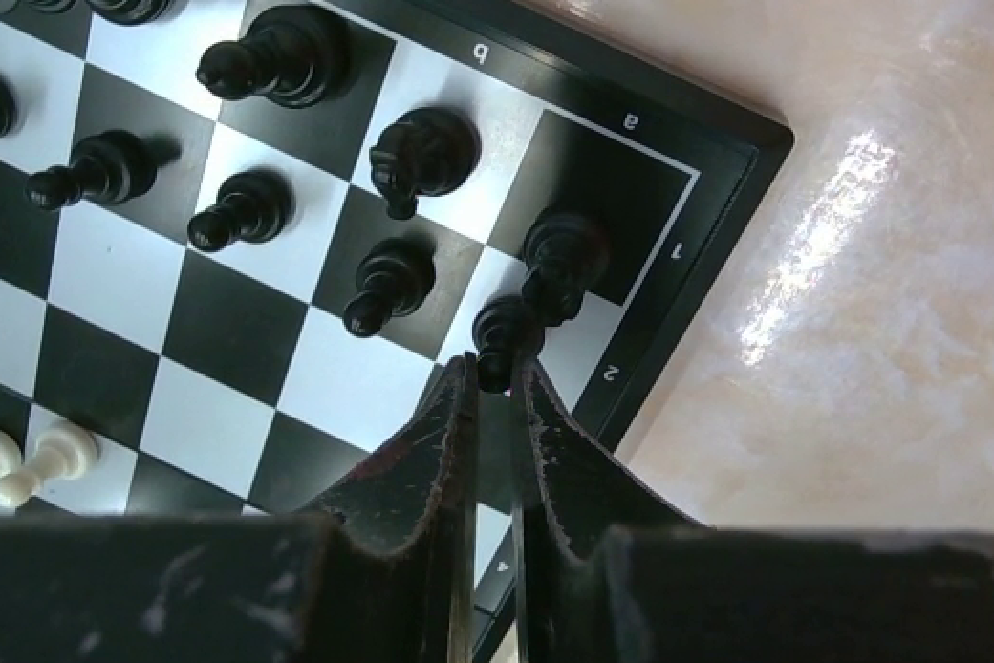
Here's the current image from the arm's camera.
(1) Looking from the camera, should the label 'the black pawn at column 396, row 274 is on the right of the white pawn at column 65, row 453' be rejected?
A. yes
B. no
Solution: B
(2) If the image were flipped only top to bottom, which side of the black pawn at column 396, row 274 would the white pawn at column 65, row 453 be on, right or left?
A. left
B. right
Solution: A
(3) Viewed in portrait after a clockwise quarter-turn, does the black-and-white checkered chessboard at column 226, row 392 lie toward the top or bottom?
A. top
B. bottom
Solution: A
